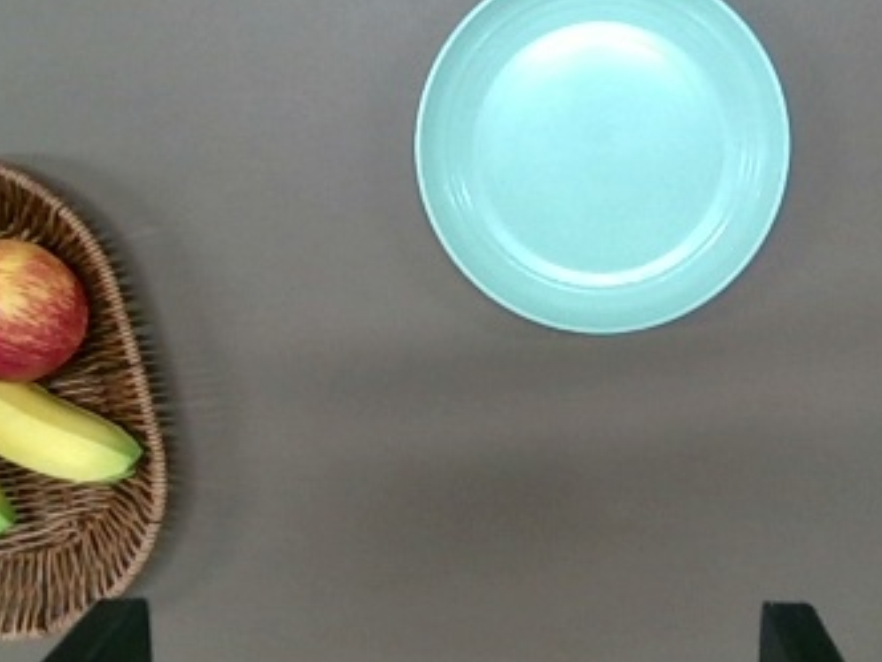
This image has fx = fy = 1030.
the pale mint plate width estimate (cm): 19.9
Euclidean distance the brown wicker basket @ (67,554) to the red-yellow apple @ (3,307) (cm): 16.9
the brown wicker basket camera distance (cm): 60.3
